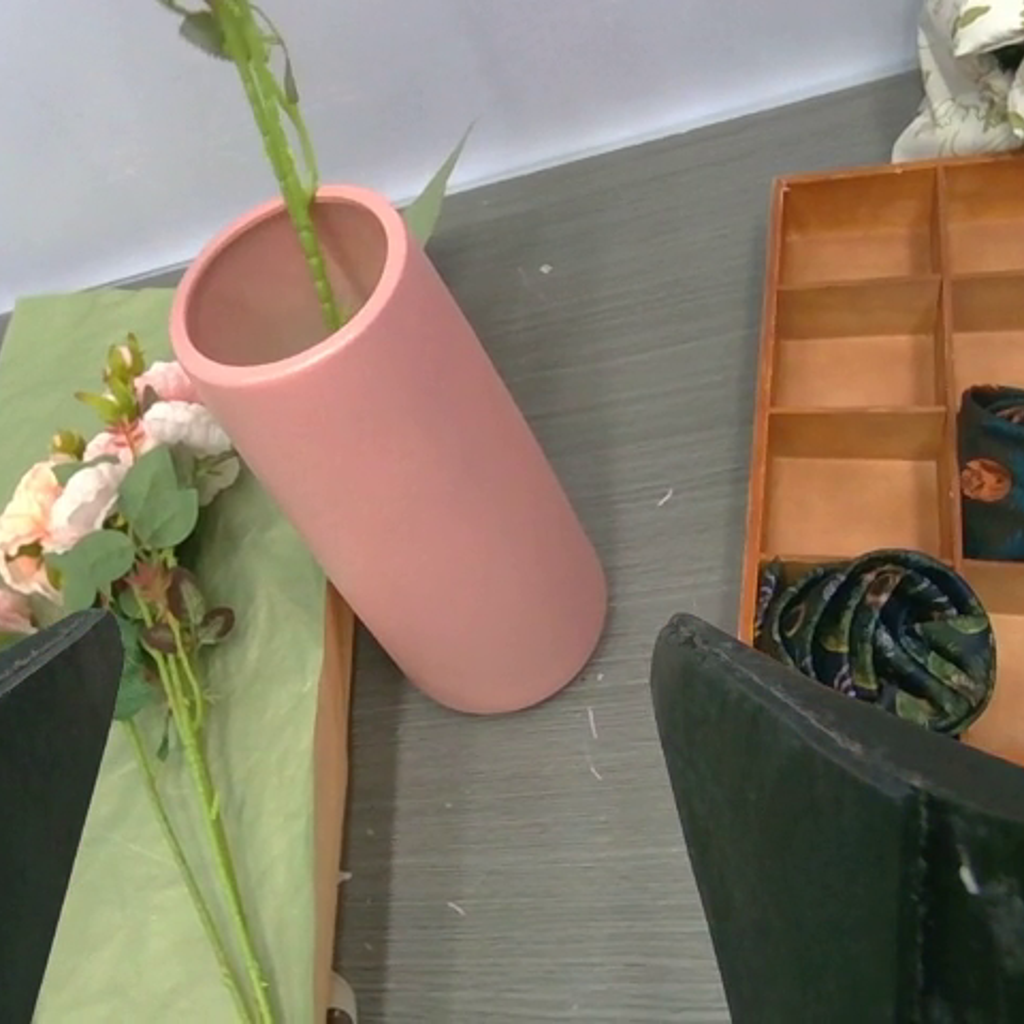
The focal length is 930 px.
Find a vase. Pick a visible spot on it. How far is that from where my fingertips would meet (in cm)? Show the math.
Where the fingertips would meet: at (377, 635), depth ≈ 14.9 cm
Vase: at (372, 421), depth ≈ 30.1 cm
Forward = object depth − fingertip depth = 30.1 − 14.9 = 15.2 cm
Right of the fingertips ≈ -0.5 cm
Down from the fingertips ≈ -5.1 cm
Total distance = √(forward² + right² + down²) = √(15.2² + (-0.5)² + (-5.1)²) = 16.0 cm
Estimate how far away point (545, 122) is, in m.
0.693
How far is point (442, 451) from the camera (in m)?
0.326
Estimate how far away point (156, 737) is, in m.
0.563
